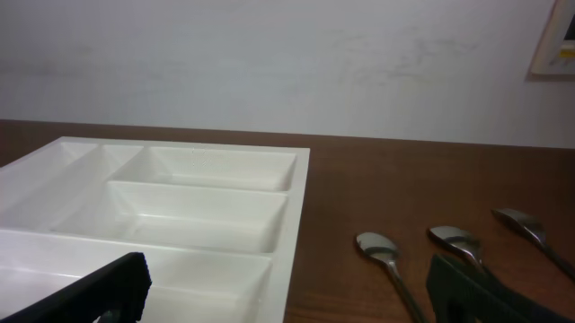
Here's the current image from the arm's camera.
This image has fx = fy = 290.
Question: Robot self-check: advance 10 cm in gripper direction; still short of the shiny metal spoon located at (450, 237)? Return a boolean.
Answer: true

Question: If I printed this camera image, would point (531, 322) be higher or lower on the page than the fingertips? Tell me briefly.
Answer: In the camera image, point (531, 322) appears lower than the fingertips.

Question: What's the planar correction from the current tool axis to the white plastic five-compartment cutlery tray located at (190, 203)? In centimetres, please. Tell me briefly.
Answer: Move 12.3 cm to the left and 13.5 cm down.

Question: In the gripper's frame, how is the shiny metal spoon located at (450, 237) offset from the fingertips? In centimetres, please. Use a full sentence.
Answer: You'd move 19.4 cm to the right, 15.4 cm down and 20.3 cm forward.

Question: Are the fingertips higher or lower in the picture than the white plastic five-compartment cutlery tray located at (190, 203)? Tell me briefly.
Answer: In the picture, the fingertips appear lower than the white plastic five-compartment cutlery tray located at (190, 203).

